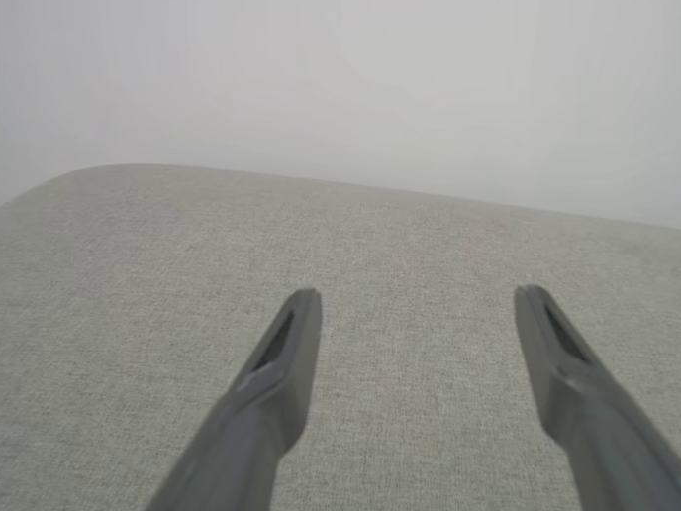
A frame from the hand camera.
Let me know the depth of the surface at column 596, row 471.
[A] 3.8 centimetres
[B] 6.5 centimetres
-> B
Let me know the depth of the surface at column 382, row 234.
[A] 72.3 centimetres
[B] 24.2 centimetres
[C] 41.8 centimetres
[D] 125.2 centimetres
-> C
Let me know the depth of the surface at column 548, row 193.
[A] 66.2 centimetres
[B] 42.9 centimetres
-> A
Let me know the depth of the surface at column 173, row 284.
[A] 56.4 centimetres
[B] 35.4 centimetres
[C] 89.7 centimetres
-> B
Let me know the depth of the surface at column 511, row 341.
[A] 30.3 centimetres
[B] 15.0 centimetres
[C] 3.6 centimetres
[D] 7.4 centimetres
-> A
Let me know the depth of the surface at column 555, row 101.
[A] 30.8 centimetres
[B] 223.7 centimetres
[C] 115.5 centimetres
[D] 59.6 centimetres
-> D
